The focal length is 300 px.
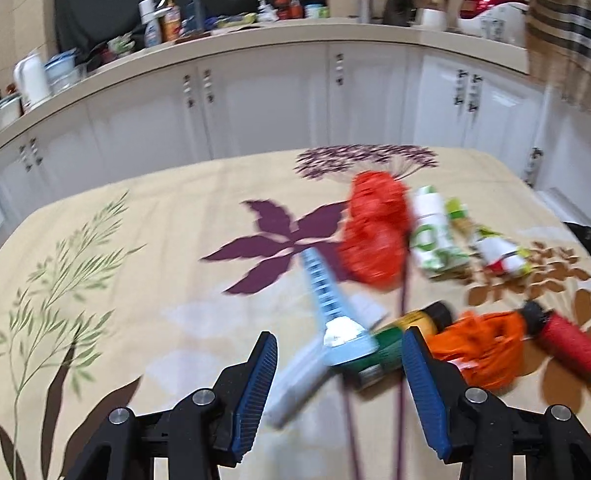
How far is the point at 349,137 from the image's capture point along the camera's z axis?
1103mm

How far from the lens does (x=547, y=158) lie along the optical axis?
484 millimetres

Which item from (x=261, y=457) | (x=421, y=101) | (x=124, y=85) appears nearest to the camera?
(x=261, y=457)

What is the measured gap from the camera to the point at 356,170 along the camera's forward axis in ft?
1.032

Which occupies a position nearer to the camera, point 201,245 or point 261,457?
point 261,457

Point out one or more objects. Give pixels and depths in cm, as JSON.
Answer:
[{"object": "pale blue tube", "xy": [335, 312], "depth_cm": 15.4}, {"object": "floral tablecloth", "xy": [137, 248], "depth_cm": 25.2}]

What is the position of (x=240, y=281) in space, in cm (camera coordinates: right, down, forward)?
(-3.9, 2.8, 20.9)

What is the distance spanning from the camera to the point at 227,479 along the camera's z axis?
0.358 ft

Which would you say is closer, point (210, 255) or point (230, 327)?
point (230, 327)

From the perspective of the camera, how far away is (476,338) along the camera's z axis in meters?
0.122

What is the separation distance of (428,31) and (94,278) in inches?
43.81

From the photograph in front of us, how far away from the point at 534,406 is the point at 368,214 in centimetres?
16.6

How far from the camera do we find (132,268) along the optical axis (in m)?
0.233

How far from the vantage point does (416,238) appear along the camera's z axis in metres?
0.202

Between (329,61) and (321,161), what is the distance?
2.522ft

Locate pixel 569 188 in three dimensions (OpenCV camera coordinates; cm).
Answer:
(56.8, -12.7, 43.6)

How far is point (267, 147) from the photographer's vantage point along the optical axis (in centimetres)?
108.1

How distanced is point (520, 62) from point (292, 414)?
2.550 feet
